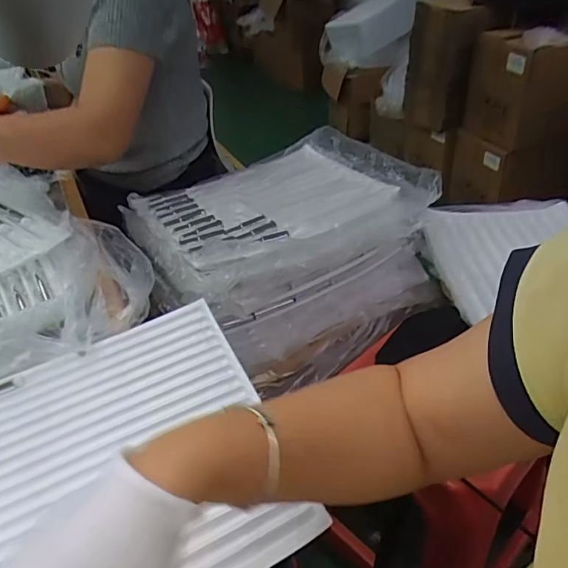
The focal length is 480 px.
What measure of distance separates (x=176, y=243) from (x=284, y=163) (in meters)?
0.39

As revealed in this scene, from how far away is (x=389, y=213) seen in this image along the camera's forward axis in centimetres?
87.7

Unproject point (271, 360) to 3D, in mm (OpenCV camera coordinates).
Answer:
(-22, 128, 803)

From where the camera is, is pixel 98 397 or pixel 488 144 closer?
pixel 98 397

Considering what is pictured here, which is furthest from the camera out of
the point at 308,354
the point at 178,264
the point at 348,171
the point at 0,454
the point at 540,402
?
the point at 348,171

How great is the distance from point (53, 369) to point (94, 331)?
0.202 ft

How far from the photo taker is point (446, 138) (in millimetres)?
2013

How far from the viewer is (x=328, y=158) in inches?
42.33

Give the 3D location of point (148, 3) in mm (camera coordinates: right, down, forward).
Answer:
(-211, -436, 785)

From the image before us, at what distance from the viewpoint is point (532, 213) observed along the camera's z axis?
3.564ft

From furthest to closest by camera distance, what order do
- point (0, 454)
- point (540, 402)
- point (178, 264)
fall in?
point (178, 264) > point (0, 454) > point (540, 402)

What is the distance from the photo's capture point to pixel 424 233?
100.3 cm

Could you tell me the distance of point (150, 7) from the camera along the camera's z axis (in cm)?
78.8

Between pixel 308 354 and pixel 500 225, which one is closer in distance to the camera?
pixel 308 354

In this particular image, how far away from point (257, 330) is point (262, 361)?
0.05 meters

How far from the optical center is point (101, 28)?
759 mm

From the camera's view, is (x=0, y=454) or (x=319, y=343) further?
(x=319, y=343)

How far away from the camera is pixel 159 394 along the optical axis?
50.0 centimetres

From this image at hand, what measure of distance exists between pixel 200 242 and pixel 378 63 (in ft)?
6.92

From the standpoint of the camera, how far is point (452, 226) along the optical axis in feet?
3.47

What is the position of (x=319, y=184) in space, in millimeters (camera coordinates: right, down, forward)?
(72, -196, 971)

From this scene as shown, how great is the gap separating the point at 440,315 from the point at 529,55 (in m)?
1.19

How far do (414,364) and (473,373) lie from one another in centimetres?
6.9
